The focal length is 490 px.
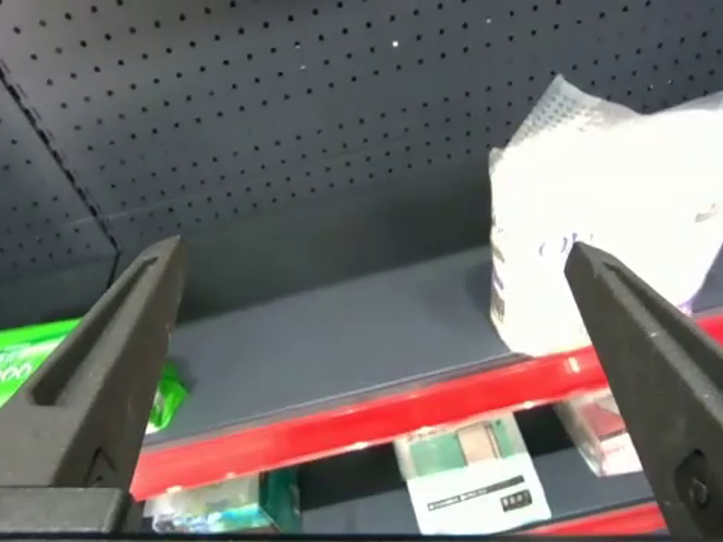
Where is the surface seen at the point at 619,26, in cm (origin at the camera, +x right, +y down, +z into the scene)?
(28.6, -27.3, 57.1)

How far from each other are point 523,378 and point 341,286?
0.19 metres

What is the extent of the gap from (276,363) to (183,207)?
0.27 meters

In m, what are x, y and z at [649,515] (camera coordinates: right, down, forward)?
(0.383, 0.326, 0.676)

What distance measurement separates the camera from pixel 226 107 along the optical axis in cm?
54.1

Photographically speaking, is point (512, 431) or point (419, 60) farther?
point (512, 431)

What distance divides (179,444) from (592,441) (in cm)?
59.0

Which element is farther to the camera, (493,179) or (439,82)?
(439,82)

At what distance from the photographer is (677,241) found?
0.31m

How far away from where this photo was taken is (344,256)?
0.54m

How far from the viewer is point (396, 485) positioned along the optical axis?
75.4 centimetres

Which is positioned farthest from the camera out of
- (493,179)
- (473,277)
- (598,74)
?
(598,74)

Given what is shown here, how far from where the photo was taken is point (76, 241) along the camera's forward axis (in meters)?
0.61

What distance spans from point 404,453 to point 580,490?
0.826 feet

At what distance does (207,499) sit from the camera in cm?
57.5

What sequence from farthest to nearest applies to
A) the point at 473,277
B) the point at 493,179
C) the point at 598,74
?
the point at 598,74
the point at 473,277
the point at 493,179

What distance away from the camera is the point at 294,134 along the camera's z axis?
572mm

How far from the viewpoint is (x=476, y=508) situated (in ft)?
2.19

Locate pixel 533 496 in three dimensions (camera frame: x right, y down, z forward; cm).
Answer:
(22.9, 30.1, 67.3)

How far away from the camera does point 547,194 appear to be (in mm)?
308

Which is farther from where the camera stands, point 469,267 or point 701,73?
point 701,73

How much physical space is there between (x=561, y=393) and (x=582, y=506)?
38.4 cm

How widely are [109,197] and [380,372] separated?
395mm
